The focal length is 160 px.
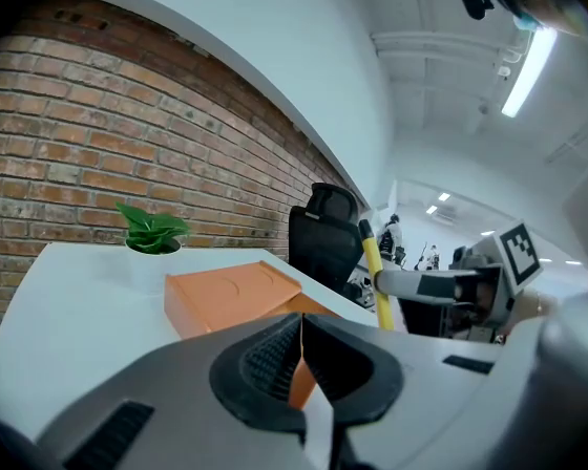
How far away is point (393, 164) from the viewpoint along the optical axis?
230.6 centimetres

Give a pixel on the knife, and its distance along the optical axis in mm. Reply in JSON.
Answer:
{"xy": [376, 272], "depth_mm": 154}

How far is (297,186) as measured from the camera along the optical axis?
103.8cm

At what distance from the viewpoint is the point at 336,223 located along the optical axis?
2.193 feet

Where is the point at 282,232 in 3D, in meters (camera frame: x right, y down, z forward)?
(-0.076, -0.018, 1.090)

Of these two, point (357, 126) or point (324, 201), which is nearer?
point (324, 201)

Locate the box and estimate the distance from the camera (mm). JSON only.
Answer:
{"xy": [228, 291], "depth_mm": 262}

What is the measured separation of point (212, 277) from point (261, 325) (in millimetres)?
237

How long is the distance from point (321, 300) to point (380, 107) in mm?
2124

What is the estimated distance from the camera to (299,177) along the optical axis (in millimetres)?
1023

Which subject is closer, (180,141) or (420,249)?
(180,141)

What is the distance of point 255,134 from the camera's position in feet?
2.185

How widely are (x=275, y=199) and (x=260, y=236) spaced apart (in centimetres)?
23.7

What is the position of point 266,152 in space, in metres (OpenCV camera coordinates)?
(-0.144, -0.421, 0.751)

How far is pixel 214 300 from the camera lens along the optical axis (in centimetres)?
22.5

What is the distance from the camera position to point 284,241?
1139 millimetres

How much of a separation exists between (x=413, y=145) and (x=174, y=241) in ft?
10.883

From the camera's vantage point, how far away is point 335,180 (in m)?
1.424

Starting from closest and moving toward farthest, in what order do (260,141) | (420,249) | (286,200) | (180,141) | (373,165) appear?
(180,141), (260,141), (286,200), (373,165), (420,249)
